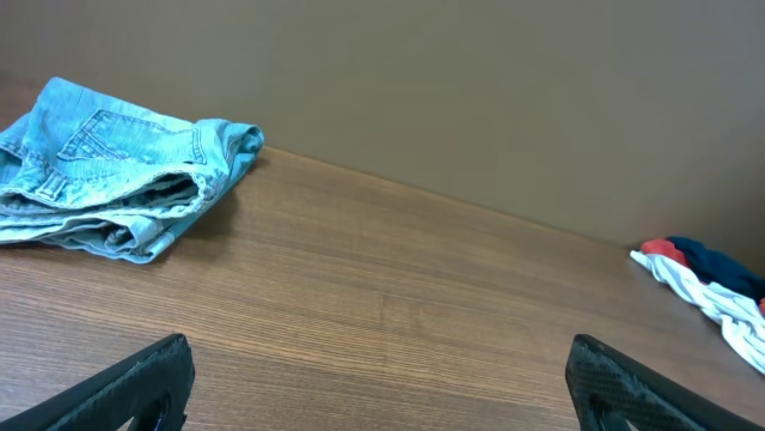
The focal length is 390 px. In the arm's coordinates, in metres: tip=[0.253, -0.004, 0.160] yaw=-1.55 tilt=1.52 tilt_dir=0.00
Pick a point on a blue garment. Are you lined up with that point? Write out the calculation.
Blue garment: pixel (117, 171)
Spot straight below the gripper: below the image
Offset right in the image ≈ -0.217 m
Offset up in the image ≈ 0.271 m
Image right, in the arm's axes = (cos(yaw), sin(yaw)) = (cos(-1.55), sin(-1.55)) = (0.021, -1.000)
Image up, in the arm's axes = (-sin(yaw), cos(yaw)) = (1.000, 0.021)
Move = offset right × image right + offset up × image up = -0.217 × (0.021, -1.000) + 0.271 × (1.000, 0.021) = (0.266, 0.223) m
Target = tip + move = (0.253, -0.004) + (0.266, 0.223) = (0.519, 0.219) m
Distance to move = √(0.266² + 0.223²) = 0.347 m
Lined up (within 0.02 m)? 0.347 ≥ 0.02, so no
